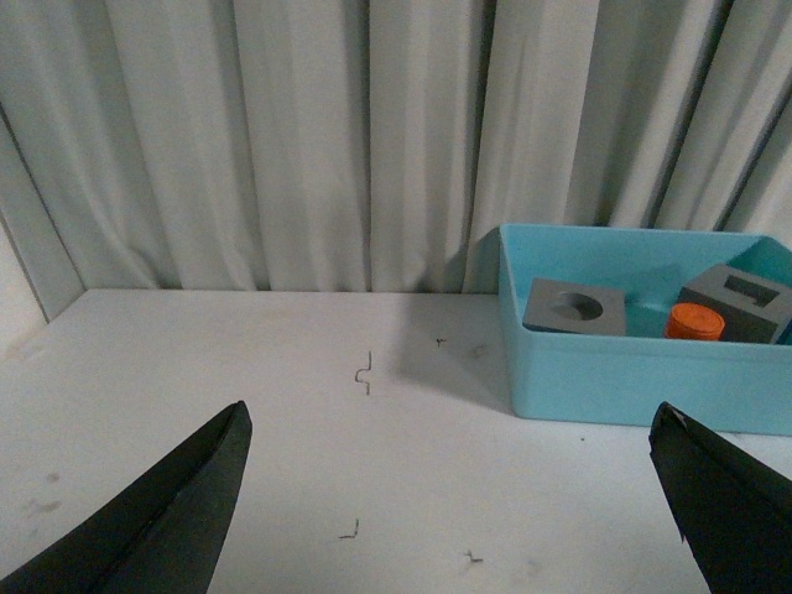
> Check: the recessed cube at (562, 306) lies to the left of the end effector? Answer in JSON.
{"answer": false}
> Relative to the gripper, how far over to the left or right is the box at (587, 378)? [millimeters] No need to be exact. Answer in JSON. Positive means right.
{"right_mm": 156}
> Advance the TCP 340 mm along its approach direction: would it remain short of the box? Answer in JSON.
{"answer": false}
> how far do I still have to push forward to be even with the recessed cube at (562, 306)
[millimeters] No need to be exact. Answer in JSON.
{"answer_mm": 344}
